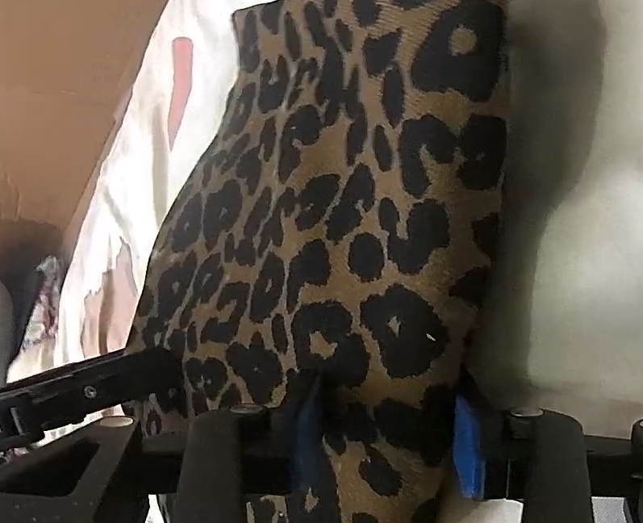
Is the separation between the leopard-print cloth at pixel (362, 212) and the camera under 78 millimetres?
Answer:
No
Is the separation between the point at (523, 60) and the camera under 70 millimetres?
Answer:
No
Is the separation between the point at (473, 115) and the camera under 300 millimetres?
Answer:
Yes
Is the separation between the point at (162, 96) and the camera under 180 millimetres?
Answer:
No
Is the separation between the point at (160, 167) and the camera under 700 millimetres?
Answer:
Yes
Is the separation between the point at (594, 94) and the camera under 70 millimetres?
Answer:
No
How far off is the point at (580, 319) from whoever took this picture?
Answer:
Roughly 137 millimetres
